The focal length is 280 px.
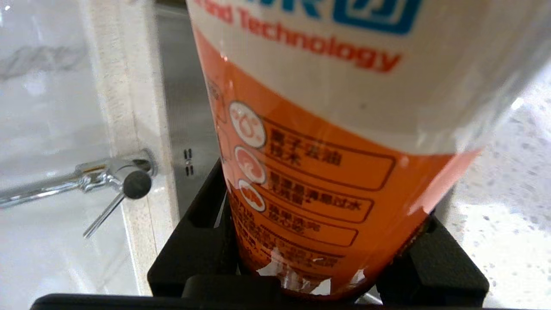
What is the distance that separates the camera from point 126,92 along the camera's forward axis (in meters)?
0.467

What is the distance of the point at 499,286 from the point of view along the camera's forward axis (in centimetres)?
17.3

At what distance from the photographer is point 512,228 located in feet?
0.532

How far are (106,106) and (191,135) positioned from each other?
15.9cm

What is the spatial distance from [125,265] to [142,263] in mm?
31

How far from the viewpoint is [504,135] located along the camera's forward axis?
15.8 cm

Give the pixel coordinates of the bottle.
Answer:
[327,142]

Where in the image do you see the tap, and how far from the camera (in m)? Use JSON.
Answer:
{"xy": [107, 181], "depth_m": 0.424}

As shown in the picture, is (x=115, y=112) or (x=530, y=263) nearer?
(x=530, y=263)

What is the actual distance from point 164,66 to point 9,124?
0.760 ft

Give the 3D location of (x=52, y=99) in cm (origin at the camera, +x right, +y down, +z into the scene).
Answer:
(-33.6, -8.8, 41.3)

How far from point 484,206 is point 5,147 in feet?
1.825

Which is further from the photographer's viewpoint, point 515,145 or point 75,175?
point 75,175

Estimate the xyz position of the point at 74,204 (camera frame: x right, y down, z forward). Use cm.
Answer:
(-34.4, 7.8, 46.9)

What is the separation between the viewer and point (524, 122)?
0.150 metres

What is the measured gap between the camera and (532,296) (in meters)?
0.162

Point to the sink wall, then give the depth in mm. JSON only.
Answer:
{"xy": [185, 107], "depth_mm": 427}

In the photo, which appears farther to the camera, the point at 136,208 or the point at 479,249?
the point at 136,208

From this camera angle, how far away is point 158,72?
1.311 feet

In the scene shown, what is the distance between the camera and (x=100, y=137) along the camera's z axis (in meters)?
0.472
